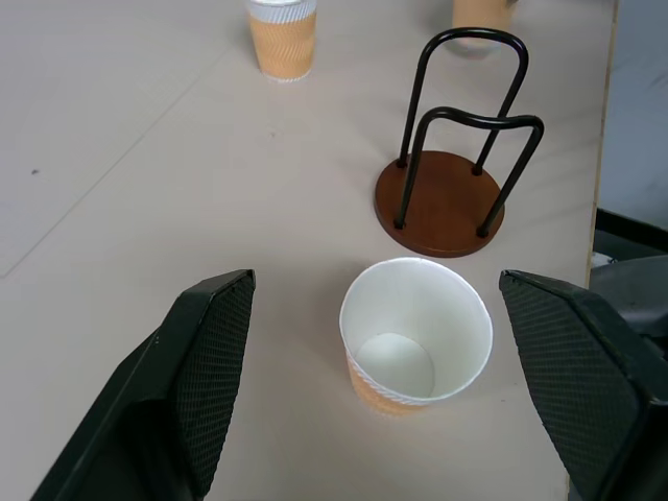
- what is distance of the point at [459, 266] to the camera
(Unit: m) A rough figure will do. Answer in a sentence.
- Looking through the camera, the point at [459, 266] is about 0.31 m away.
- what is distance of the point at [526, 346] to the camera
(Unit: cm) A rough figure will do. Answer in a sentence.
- From the viewpoint of this photo, the point at [526, 346] is 9 cm away.
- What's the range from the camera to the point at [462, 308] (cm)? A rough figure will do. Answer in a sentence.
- The camera sees the point at [462, 308] at a depth of 22 cm.
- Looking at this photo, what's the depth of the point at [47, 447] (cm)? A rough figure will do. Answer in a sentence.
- From the viewpoint of this photo, the point at [47, 447] is 24 cm away.
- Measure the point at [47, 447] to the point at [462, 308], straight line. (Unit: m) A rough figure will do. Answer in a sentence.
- As the crow flies, the point at [47, 447] to the point at [462, 308] is 0.26 m.
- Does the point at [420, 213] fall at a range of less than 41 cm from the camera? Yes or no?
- Yes.
